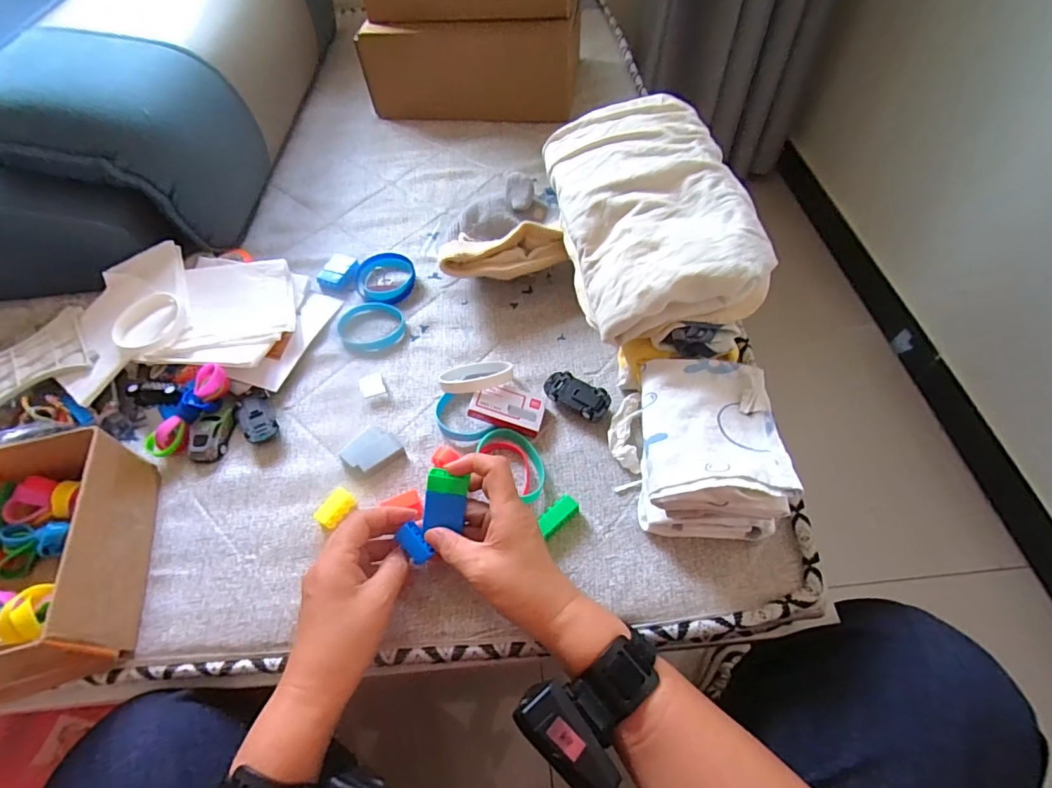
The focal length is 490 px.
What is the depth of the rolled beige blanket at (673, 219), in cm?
44.4
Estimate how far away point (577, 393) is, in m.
0.46
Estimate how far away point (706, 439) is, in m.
0.35
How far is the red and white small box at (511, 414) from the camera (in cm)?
46.2
